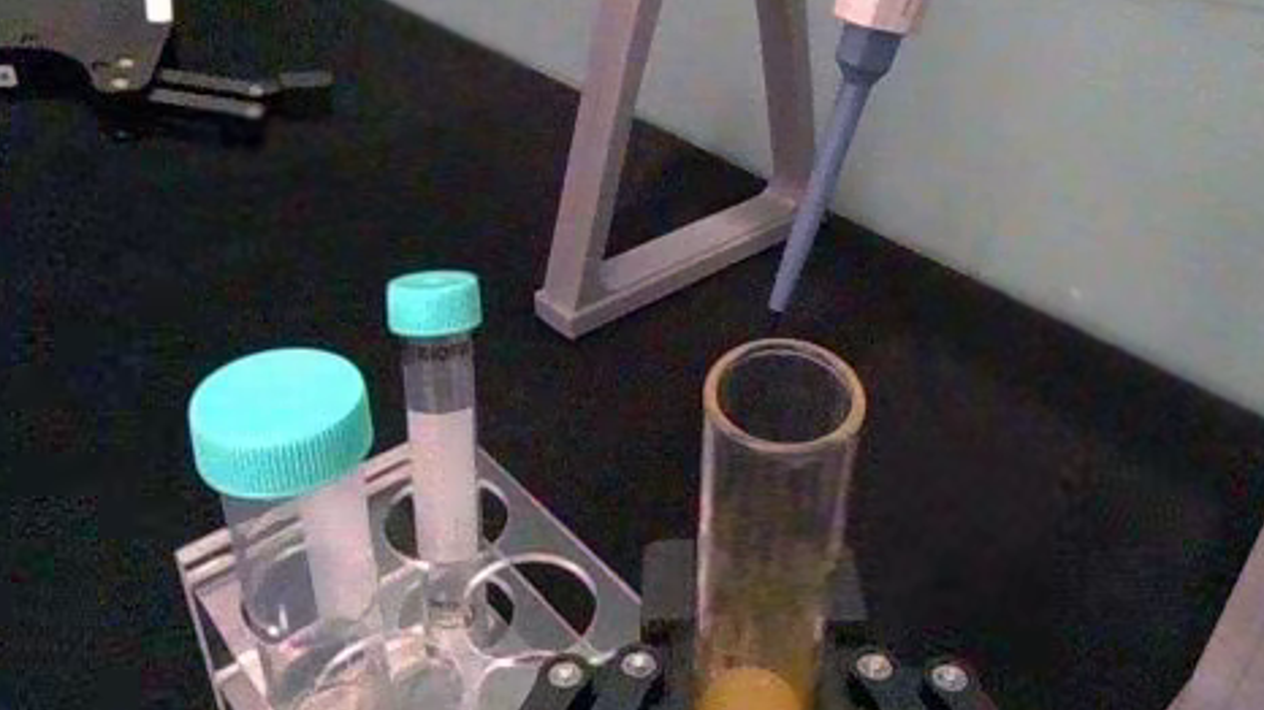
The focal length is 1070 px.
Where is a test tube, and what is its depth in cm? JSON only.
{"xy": [429, 304], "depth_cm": 24.8}
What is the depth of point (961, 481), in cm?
38.4
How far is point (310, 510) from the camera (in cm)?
21.3
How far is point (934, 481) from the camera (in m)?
0.383
